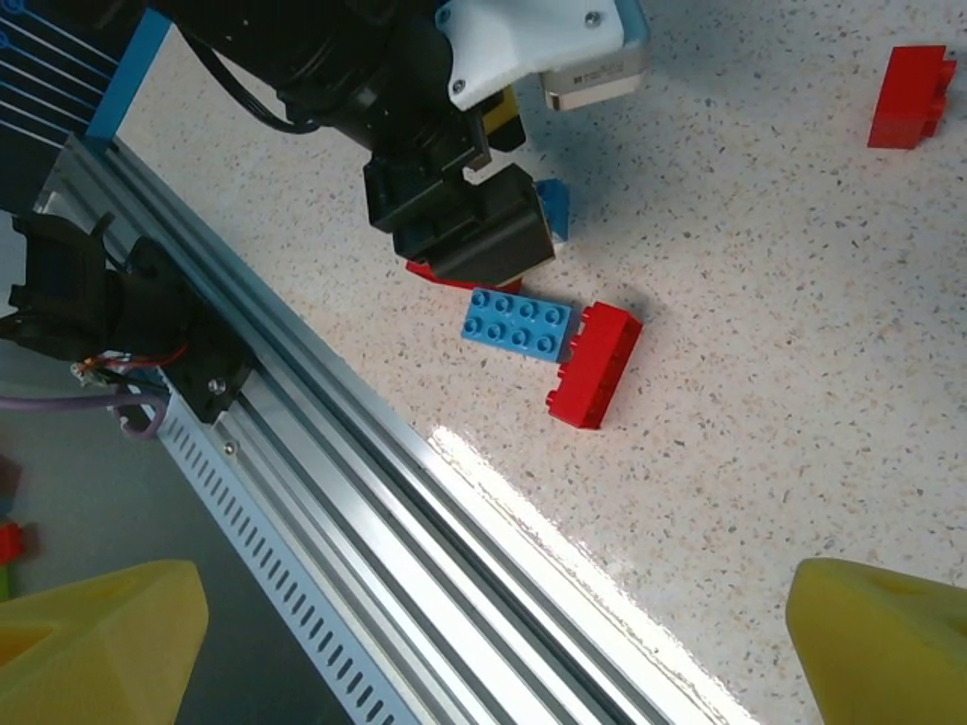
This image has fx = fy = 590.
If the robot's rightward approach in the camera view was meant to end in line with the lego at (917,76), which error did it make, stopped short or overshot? Stopped short
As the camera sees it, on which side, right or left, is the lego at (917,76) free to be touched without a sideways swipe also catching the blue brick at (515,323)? Right
